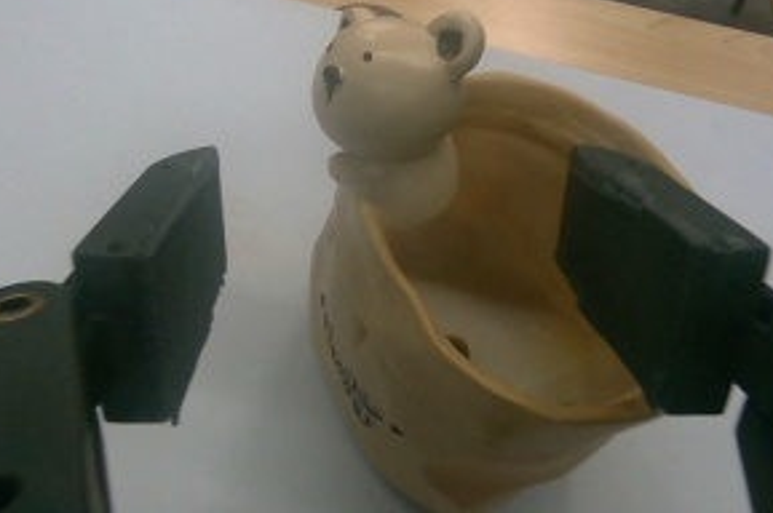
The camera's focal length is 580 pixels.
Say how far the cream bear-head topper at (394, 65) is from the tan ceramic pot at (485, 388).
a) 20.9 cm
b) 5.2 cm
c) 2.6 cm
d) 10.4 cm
b
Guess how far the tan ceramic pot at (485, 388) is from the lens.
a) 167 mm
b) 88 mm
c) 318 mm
b
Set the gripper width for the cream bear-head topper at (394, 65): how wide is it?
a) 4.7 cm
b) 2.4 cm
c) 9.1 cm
b
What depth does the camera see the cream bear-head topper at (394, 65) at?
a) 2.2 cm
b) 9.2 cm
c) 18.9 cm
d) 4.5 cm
b
